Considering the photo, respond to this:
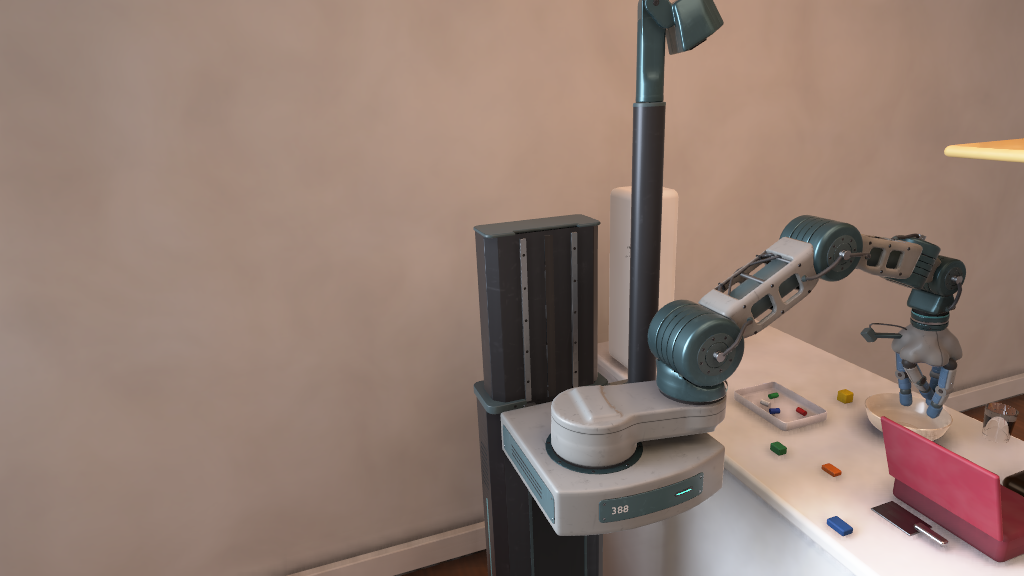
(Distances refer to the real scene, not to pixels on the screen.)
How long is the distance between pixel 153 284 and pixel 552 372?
1.029 metres

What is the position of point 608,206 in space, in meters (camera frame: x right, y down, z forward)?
(0.295, -0.249, 1.851)

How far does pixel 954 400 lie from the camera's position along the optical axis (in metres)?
2.653

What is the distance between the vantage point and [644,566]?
1.590m

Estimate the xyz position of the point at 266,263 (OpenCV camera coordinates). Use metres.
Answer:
(-0.631, -0.063, 1.555)

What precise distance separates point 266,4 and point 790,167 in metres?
1.664

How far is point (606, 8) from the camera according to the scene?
167.9 centimetres

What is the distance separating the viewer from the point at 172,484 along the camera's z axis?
162.8 cm

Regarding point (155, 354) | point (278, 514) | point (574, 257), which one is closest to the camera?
point (574, 257)

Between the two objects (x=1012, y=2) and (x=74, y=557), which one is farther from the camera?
(x=1012, y=2)

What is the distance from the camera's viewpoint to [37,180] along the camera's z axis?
1.342 m

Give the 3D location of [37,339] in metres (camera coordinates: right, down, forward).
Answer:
(-1.119, 0.121, 1.426)

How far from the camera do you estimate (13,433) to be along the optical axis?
4.799ft

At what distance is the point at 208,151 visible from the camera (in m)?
1.441

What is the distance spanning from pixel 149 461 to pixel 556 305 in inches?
48.17

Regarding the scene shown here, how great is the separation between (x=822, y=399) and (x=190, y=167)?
1.569 metres

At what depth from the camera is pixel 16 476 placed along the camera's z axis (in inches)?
58.70

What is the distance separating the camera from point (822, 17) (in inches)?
75.95

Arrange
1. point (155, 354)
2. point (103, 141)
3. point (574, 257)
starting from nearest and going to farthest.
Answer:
1. point (574, 257)
2. point (103, 141)
3. point (155, 354)

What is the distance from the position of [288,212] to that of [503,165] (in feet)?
1.931

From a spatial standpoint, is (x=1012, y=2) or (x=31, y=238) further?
(x=1012, y=2)

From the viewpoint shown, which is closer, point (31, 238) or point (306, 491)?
point (31, 238)

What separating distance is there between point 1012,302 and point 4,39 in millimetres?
3612
